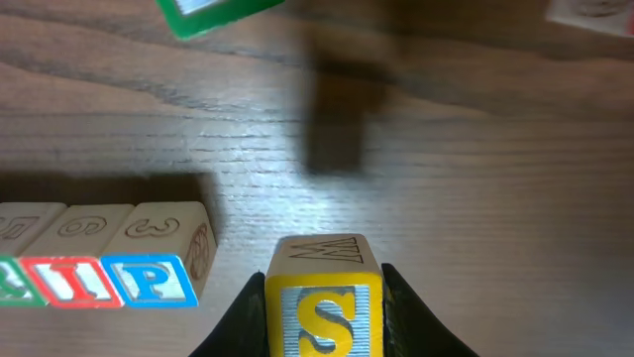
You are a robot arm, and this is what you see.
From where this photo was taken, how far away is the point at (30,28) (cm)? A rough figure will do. 10 cm or so.
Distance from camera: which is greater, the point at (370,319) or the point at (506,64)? The point at (506,64) is farther.
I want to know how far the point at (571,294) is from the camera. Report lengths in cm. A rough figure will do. Roughly 17 cm from the viewpoint.
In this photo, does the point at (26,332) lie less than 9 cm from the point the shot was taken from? nope
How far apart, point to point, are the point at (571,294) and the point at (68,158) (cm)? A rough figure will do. approx 25 cm
